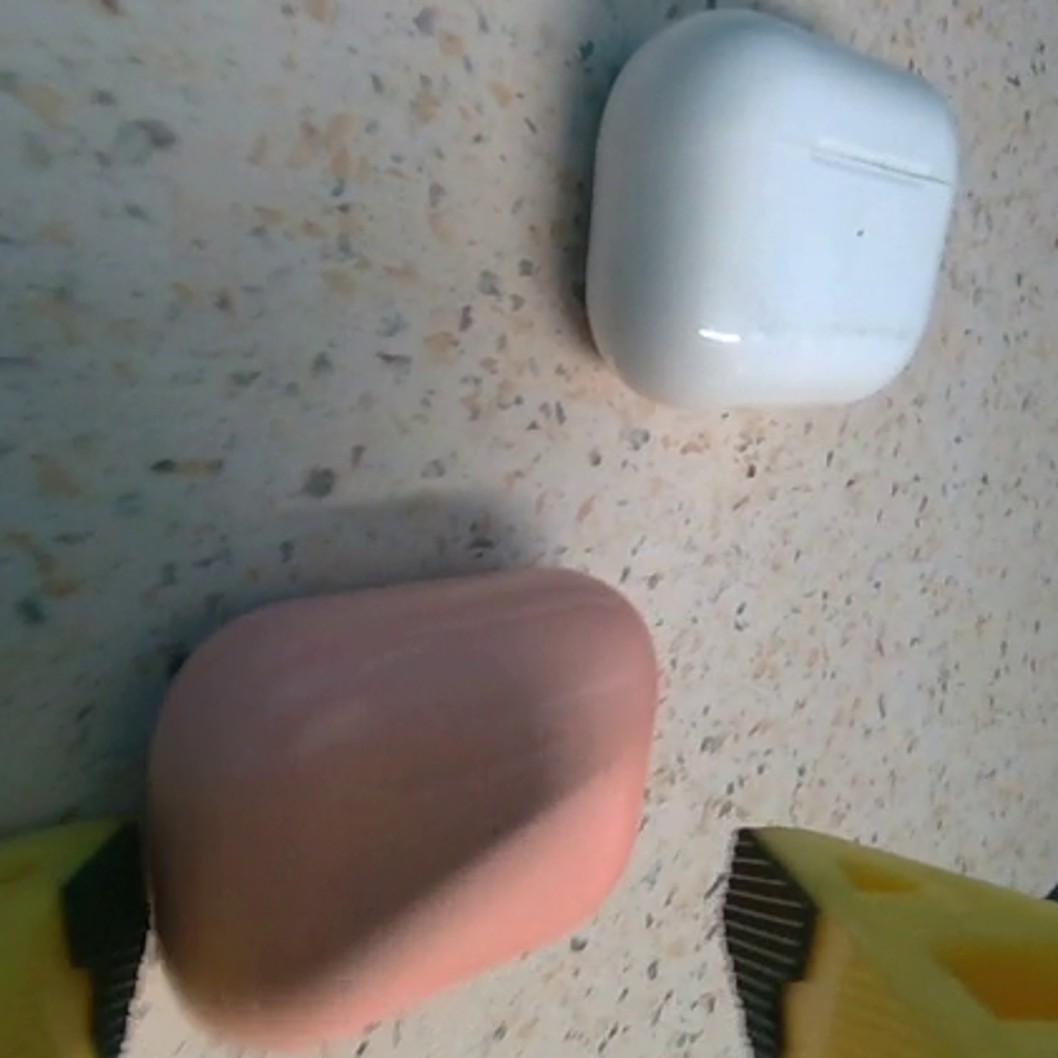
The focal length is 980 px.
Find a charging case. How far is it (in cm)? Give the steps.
Pixel: (777, 172)
Opposite edges: (742, 404), (796, 29)
Apparent span = √((796 − 742)² + (404 − 29)²) = 379 px
Physical span ≈ 4.2 cm
Depth = focal length × physical span ÷ apparent span = 980 × 4.2 ÷ 379 = 10.9 cm
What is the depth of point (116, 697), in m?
0.093
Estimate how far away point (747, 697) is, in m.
0.160
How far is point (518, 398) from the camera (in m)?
0.117
